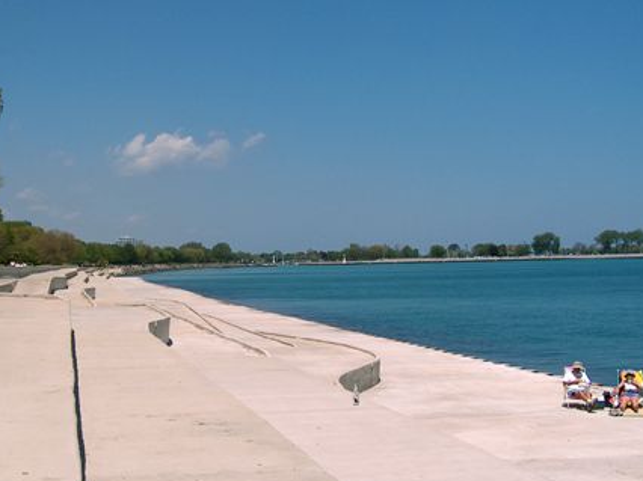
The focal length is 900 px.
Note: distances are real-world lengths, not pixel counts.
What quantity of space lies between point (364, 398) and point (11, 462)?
9992 millimetres

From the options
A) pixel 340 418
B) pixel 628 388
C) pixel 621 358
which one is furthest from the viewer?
pixel 621 358

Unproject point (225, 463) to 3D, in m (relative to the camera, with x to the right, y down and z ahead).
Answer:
(-0.79, 1.84, 7.39)

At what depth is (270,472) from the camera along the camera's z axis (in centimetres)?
712

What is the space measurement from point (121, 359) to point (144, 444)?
5.69 metres

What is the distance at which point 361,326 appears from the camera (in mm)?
44787

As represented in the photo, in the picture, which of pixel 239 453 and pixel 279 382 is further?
pixel 279 382

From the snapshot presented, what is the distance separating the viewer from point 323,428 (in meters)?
9.66

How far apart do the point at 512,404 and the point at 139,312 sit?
1084 cm

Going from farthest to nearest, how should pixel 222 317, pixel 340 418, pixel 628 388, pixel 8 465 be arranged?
1. pixel 222 317
2. pixel 628 388
3. pixel 340 418
4. pixel 8 465

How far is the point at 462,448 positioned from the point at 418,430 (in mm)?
846

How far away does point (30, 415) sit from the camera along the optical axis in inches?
359

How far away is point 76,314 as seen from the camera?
22.9m

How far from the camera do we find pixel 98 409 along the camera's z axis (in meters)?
9.57

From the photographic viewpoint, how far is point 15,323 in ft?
62.1

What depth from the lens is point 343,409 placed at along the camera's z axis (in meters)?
10.8

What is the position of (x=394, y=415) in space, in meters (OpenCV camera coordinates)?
(0.85, 2.03, 10.45)

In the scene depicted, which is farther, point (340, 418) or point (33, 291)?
point (33, 291)

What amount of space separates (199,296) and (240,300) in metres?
3.84

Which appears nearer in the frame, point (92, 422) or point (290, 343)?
point (92, 422)

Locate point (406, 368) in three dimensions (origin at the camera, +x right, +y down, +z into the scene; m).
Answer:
(2.15, 3.23, 22.73)

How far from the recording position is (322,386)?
500 inches

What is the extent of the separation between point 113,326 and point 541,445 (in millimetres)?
10036
